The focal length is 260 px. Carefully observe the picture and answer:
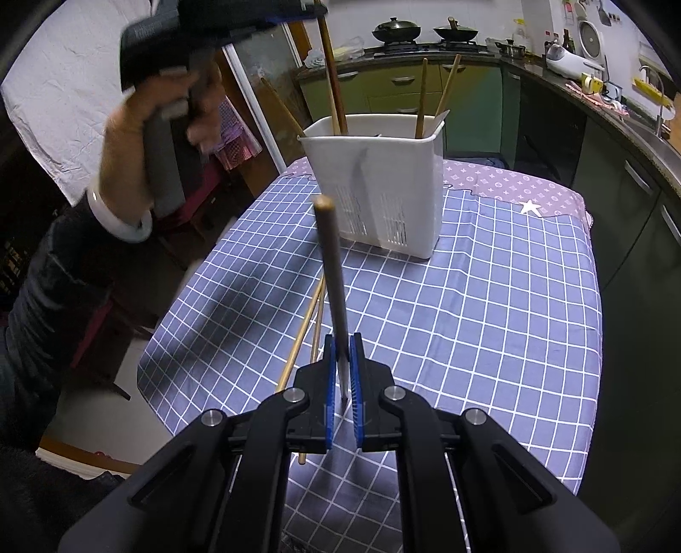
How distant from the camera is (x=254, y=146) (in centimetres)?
119.5

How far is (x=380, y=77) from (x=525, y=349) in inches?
63.96

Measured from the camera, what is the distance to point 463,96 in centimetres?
116.9

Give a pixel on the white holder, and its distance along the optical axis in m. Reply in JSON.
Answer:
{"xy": [379, 187], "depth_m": 0.248}

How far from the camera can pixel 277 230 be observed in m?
0.420

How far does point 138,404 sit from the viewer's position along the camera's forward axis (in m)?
1.131

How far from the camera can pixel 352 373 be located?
0.311 ft

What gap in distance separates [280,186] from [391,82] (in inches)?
51.18

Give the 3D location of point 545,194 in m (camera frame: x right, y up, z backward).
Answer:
(0.342, 0.145, -0.316)

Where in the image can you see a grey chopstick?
(332, 277)

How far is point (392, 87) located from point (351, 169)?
1.491 metres

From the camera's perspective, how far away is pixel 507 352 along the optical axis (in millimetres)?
214

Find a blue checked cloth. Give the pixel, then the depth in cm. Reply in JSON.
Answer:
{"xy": [490, 319], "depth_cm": 24.0}

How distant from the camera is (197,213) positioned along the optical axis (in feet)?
4.228

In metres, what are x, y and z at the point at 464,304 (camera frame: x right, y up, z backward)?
(0.136, -0.025, -0.259)

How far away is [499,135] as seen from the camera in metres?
1.313

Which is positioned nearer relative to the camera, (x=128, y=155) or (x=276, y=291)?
(x=128, y=155)

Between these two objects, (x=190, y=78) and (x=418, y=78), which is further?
(x=418, y=78)

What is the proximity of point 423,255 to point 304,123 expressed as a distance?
5.158 ft

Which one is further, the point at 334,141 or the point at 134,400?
the point at 134,400
